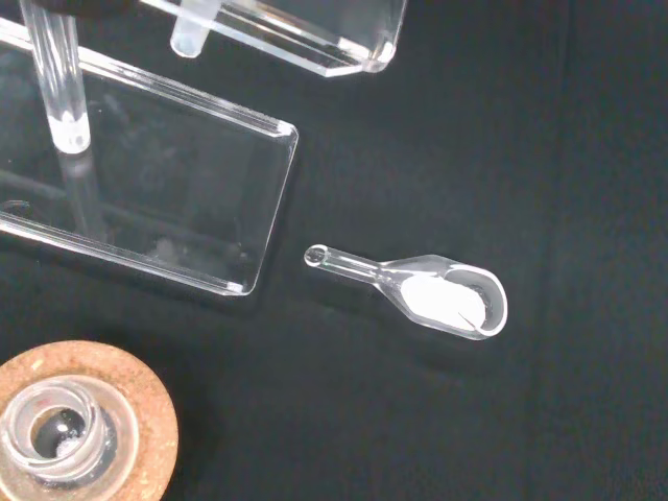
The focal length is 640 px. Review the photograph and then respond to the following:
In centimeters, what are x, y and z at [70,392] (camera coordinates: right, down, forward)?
(-7.9, 4.2, 19.0)

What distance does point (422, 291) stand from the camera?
0.321 metres

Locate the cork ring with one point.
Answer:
[88,433]

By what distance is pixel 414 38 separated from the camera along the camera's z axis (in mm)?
379

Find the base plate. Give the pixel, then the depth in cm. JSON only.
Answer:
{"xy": [157, 198], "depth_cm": 30.2}

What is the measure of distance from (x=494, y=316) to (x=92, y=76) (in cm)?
23.1

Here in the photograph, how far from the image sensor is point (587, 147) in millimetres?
392

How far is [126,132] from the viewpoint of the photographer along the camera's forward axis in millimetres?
308

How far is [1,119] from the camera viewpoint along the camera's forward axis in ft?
0.957

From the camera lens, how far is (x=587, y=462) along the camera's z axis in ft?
1.072

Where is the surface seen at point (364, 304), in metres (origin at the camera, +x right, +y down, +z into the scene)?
(0.014, 0.026, 0.317)

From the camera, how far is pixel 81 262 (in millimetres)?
284

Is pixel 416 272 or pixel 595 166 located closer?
pixel 416 272

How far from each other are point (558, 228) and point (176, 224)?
0.213m

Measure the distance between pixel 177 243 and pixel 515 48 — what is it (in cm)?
24.4

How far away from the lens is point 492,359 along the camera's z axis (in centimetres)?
32.9

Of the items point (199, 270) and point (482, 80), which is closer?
point (199, 270)

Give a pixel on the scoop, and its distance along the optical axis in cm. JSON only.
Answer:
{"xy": [428, 293], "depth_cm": 32.1}

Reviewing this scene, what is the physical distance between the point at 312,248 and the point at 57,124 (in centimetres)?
12.7
